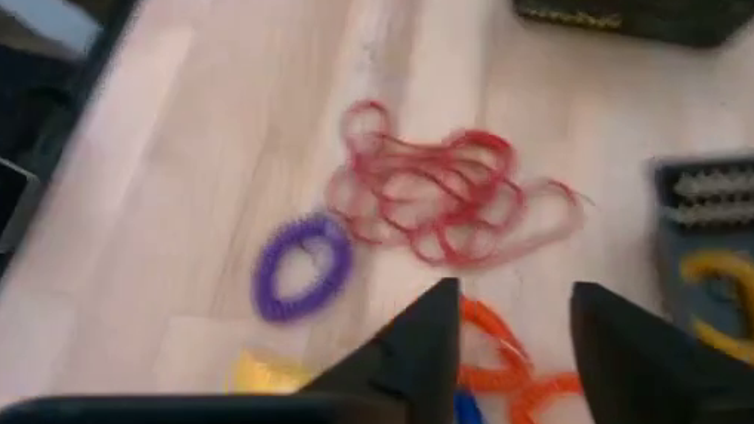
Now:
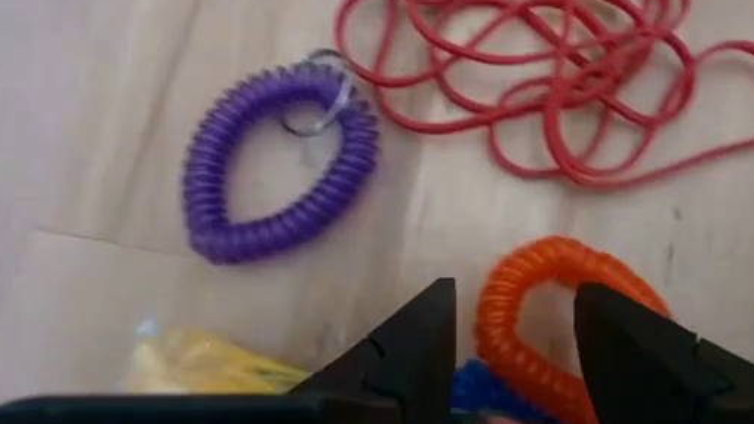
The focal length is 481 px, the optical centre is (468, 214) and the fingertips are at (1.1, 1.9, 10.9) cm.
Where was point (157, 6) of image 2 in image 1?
[229, 191]
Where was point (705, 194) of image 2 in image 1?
[535, 264]
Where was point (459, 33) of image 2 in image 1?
[394, 189]
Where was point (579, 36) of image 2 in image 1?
[458, 185]
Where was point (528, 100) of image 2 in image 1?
[431, 221]
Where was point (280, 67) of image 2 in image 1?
[299, 218]
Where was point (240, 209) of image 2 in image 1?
[279, 293]
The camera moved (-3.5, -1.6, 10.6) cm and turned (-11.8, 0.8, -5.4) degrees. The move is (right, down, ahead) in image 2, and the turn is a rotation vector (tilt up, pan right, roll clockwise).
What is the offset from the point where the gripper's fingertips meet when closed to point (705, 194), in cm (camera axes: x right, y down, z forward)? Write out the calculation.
Match in image 1: (535, 264)
Lens distortion: small
Without the rotation = (535, 264) rotated by (11.8, -0.8, 5.4) degrees = (528, 170)
Parallax in x = 528 − 705 = -177 px
Pixels from centre = 528 − 468 = 60 px
Depth = (focal length × move right − pixels from centre × move ahead) ÷ parallax = (481 × (-3.5) − 60 × 10.6) ÷ (-177) = (-1683.5 − 636) ÷ (-177) = -2319.5 ÷ (-177) = 13.1 cm
Right of the camera = (x − centre x) × depth ÷ focal length = (705 − 468) × 13.1 ÷ 481 = 6.5 cm
Down from the camera = (y − centre y) × depth ÷ focal length = (194 − 214) × 13.1 ÷ 481 = -0.5 cm
Offset = (right, down, depth) − fingertips = (6.5, -0.5, 13.1) − (1.1, 1.9, 10.9) = (5.4, -2.4, 2.2) cm
If I closed now, would that point be between the fingertips? no
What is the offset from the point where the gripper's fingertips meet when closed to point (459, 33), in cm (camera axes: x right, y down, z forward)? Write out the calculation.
Match in image 1: (394, 189)
Lens distortion: small
Without the rotation = (394, 189) rotated by (11.8, -0.8, 5.4) degrees = (392, 80)
Parallax in x = 392 − 459 = -67 px
Pixels from centre = 392 − 468 = -76 px
Depth = (focal length × move right − pixels from centre × move ahead) ÷ parallax = (481 × (-3.5) − (-76) × 10.6) ÷ (-67) = (-1683.5 − (-805.6)) ÷ (-67) = -877.9 ÷ (-67) = 13.1 cm
Right of the camera = (x − centre x) × depth ÷ focal length = (459 − 468) × 13.1 ÷ 481 = -0.2 cm
Down from the camera = (y − centre y) × depth ÷ focal length = (33 − 214) × 13.1 ÷ 481 = -4.9 cm
Offset = (right, down, depth) − fingertips = (-0.2, -4.9, 13.1) − (1.1, 1.9, 10.9) = (-1.3, -6.8, 2.2) cm
If I closed now, would that point be between the fingertips? no
